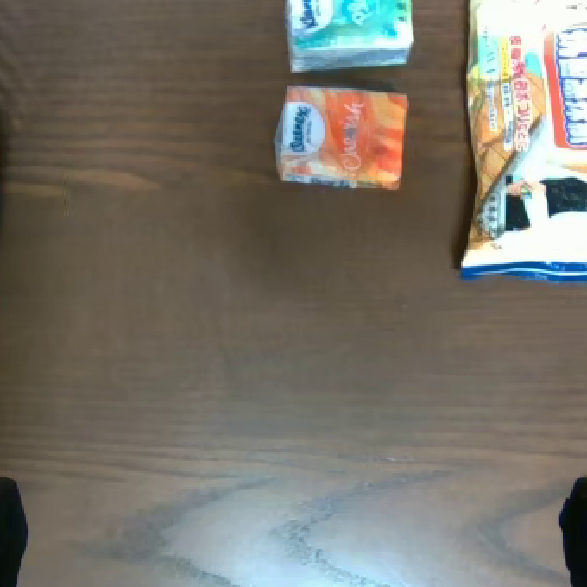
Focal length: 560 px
<question>Any idea how wide the orange Kleenex pack is?
Options: 4.9 cm | 3.3 cm | 2.2 cm | 7.3 cm</question>
<answer>7.3 cm</answer>
<question>what depth is the mint-green packet seen at column 346, row 33 at
Options: 56.8 cm | 19.1 cm | 32.9 cm</question>
<answer>32.9 cm</answer>
